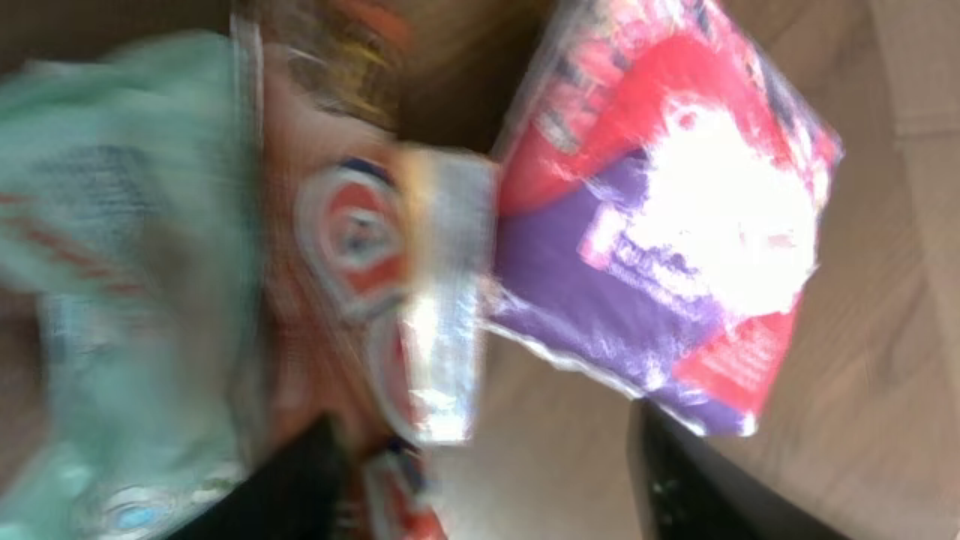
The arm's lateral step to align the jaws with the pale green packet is 72 mm to the left.
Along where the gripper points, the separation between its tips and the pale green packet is 21 mm.
